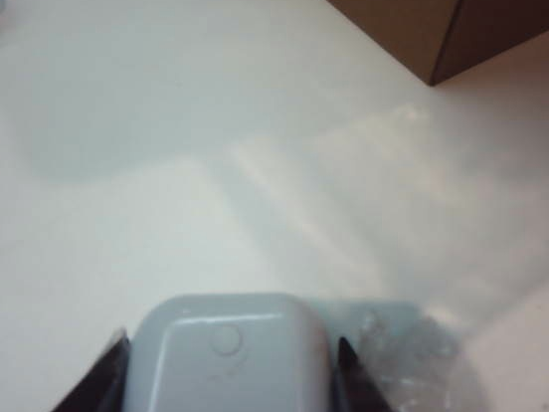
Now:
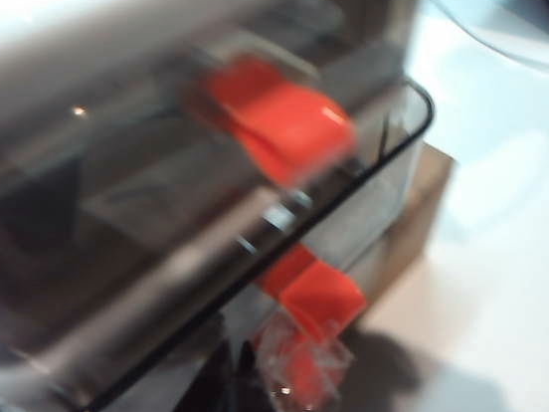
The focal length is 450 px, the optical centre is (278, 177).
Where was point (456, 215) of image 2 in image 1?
out of view
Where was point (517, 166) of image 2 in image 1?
out of view
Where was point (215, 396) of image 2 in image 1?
on the gripper
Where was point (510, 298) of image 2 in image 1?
out of view
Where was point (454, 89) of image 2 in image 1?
out of view
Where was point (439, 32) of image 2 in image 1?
out of view
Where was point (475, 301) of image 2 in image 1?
out of view
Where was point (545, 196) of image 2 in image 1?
out of view
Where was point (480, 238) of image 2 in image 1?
out of view
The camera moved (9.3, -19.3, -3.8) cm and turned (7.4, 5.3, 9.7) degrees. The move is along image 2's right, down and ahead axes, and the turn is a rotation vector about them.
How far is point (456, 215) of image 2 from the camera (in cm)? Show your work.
Match in image 1: out of view, so can't triangulate
Estimated depth ≈ 33.6 cm
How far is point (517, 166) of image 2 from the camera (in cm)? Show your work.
Match in image 1: out of view, so can't triangulate
Estimated depth ≈ 36.9 cm
